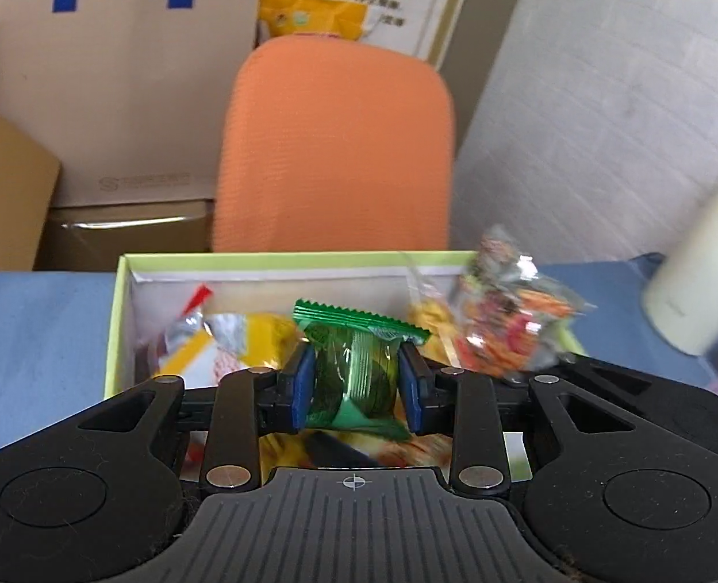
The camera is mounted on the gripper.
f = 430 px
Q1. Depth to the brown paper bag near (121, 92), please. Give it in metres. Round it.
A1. 0.51 m

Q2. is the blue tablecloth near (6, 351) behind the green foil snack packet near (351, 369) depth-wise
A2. yes

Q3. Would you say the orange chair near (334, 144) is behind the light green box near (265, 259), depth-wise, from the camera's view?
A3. yes

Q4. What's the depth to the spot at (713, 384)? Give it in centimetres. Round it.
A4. 41 cm

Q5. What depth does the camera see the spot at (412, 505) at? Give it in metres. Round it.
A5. 0.06 m

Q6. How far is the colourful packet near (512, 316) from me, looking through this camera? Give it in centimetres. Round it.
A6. 27 cm

